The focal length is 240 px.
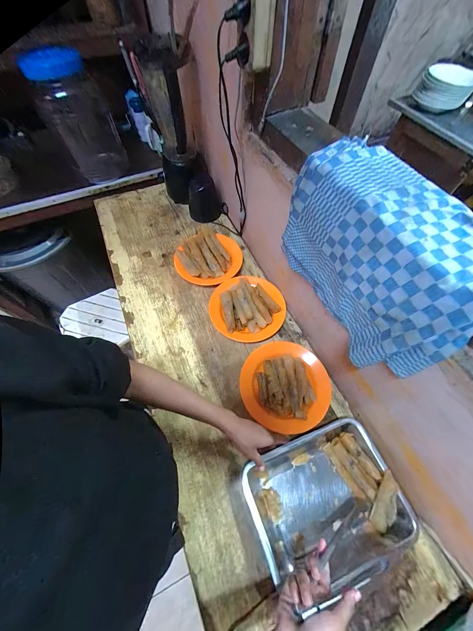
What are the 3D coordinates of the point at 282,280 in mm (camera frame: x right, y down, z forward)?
(122, -93, 626)

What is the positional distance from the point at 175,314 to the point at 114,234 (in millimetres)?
403

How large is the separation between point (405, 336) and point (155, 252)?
0.741 m

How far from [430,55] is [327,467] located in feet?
8.866

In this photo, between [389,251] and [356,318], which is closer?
[389,251]

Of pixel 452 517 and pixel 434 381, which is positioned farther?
pixel 452 517

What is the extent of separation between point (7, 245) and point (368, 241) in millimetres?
1347

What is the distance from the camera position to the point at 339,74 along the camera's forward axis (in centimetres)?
111.2

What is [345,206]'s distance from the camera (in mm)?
372

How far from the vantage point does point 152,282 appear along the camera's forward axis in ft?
2.426

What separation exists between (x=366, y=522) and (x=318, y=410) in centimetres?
21.2

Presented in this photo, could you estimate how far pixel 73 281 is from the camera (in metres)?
1.210

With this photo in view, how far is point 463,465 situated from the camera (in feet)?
1.134

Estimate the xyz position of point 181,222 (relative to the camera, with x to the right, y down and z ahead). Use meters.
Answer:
(-0.201, -0.337, 0.863)

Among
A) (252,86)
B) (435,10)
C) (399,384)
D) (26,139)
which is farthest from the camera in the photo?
(435,10)

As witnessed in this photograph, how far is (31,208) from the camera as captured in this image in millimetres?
858

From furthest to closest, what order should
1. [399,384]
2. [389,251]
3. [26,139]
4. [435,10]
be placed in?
1. [435,10]
2. [26,139]
3. [399,384]
4. [389,251]

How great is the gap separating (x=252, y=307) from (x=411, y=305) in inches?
14.95

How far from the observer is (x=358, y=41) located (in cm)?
100.7

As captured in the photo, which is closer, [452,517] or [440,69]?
[452,517]

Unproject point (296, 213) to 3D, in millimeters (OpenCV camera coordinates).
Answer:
(114, -194, 452)

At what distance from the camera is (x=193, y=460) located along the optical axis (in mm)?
517

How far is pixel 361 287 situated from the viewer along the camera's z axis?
1.234ft
